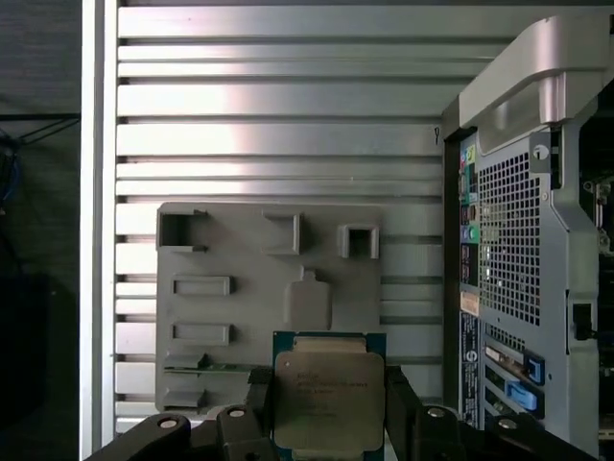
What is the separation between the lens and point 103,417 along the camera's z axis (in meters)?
0.380

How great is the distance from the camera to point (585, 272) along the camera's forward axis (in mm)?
204

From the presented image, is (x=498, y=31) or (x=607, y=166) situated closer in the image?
(x=607, y=166)

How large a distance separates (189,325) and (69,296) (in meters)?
1.103

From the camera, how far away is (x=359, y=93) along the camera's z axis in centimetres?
37.9

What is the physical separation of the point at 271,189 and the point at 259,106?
8.5 cm

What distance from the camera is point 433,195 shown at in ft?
1.237

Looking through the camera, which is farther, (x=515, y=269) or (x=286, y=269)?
(x=286, y=269)

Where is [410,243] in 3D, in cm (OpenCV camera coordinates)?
(10.4, 0.9, 37.7)

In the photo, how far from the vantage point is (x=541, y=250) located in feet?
0.753

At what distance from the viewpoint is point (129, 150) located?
382 millimetres

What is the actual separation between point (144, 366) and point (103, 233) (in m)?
0.140

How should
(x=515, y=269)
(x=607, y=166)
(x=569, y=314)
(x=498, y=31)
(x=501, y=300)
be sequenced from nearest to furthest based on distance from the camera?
(x=569, y=314), (x=515, y=269), (x=501, y=300), (x=607, y=166), (x=498, y=31)

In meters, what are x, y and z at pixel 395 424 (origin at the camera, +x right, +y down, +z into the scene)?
(0.031, 0.065, 0.129)

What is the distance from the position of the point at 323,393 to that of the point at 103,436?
1.125 feet

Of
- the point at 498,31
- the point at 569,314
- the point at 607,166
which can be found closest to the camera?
the point at 569,314

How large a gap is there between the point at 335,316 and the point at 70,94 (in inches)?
51.97

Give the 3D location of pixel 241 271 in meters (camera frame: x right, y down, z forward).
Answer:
(-0.062, 0.036, 0.372)

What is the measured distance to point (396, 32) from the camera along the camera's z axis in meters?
0.378

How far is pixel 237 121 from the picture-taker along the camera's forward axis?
1.251 ft

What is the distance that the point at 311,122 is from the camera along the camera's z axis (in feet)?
1.249

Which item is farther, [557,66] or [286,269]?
[286,269]

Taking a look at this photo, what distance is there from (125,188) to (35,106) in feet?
3.927
